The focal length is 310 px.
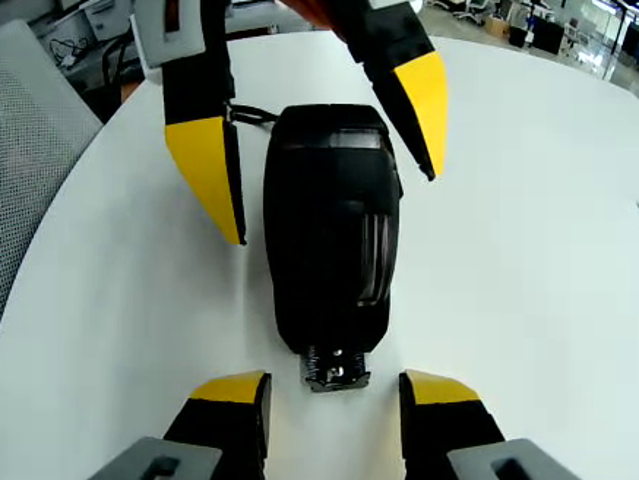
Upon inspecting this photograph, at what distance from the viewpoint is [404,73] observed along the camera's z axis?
3.70 inches

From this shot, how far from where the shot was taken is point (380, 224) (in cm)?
9.1

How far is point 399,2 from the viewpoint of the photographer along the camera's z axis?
0.273 ft

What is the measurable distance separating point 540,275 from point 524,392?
7.3 centimetres

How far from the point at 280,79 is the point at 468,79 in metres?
0.234

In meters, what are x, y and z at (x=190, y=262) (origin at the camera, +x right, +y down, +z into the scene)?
(-0.073, 0.013, 0.166)

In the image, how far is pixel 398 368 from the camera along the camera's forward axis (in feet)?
0.420

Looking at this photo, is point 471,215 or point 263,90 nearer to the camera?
point 471,215

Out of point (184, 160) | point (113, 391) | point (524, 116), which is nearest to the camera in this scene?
point (184, 160)

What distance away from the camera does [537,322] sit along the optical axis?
0.135 meters

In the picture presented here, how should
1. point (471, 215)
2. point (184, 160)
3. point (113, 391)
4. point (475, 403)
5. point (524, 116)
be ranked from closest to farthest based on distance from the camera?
point (475, 403), point (184, 160), point (113, 391), point (471, 215), point (524, 116)

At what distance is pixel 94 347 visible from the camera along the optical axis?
0.131 m

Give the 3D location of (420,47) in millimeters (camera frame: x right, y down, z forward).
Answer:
(36, -68, 91)

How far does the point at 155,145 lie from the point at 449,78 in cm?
33.7

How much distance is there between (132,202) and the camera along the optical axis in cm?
19.9

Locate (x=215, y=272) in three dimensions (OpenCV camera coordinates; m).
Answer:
(-0.056, 0.018, 0.162)

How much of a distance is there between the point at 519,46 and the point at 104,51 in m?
4.895

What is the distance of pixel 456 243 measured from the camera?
0.169m

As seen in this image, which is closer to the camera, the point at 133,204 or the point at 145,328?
the point at 145,328

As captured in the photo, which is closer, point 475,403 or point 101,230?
point 475,403

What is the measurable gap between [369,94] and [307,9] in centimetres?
19.4

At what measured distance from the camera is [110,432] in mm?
104

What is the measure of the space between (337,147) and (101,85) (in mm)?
1255
